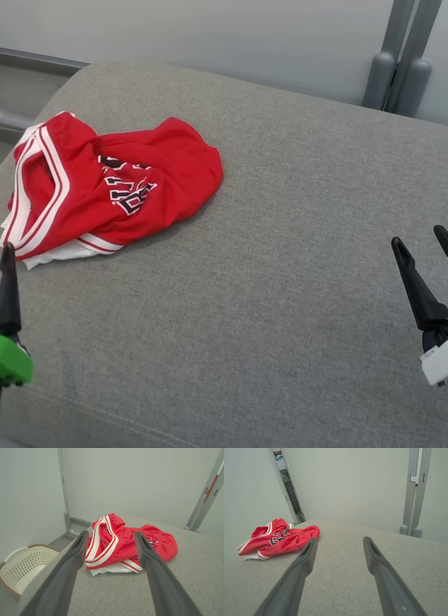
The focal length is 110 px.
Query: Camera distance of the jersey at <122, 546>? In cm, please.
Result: approx. 25.6 cm
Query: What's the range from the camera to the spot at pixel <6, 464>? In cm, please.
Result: approx. 39.7 cm
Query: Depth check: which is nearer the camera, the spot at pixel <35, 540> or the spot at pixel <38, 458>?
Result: the spot at pixel <38, 458>
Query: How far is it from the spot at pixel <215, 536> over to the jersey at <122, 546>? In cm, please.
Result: approx. 81.3 cm
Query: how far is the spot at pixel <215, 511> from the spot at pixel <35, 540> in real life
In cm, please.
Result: approx. 107.8 cm
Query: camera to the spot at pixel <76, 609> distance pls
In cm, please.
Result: approx. 21.3 cm
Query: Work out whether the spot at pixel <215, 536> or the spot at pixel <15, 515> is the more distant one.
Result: the spot at pixel <215, 536>
